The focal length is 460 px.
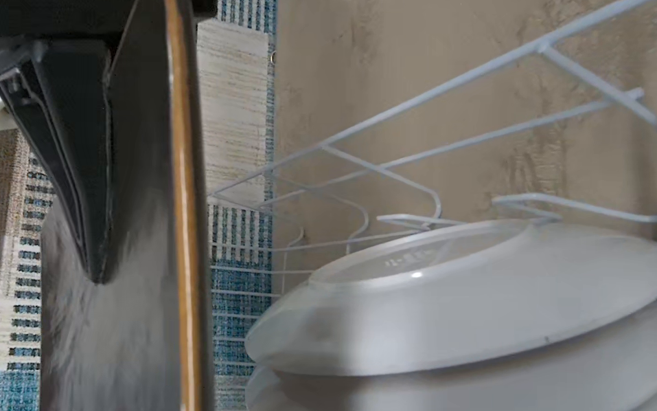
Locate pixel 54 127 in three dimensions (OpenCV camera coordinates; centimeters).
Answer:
(-7.9, -2.2, 12.2)

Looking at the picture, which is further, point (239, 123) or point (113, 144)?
point (239, 123)

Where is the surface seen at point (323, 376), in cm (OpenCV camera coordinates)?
(-0.3, 6.9, 19.9)

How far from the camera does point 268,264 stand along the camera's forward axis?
637mm

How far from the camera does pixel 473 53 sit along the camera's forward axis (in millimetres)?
401

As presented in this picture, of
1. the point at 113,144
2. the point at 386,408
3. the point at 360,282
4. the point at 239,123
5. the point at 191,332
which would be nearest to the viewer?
the point at 191,332

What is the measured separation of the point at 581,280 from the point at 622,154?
0.436 ft

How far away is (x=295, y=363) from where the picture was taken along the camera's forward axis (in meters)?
0.205

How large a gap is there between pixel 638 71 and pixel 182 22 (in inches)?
11.58

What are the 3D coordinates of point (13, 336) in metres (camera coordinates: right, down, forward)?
(-0.344, 0.133, 0.431)

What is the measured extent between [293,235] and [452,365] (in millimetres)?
393

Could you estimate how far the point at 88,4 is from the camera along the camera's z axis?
0.376ft

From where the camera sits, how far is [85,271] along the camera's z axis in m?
0.147

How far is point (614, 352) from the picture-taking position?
0.196 metres

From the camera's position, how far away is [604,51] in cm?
32.7

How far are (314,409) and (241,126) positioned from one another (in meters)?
0.513

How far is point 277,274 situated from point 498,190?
30.6cm

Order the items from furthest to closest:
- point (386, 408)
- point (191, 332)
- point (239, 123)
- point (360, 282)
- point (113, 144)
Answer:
point (239, 123) > point (360, 282) > point (386, 408) > point (113, 144) > point (191, 332)

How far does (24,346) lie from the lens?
43.5 cm

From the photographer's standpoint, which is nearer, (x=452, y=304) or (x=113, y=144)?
(x=113, y=144)

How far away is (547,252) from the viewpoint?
0.740 feet

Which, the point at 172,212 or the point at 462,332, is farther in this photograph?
the point at 462,332

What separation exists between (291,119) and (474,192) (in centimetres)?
29.1
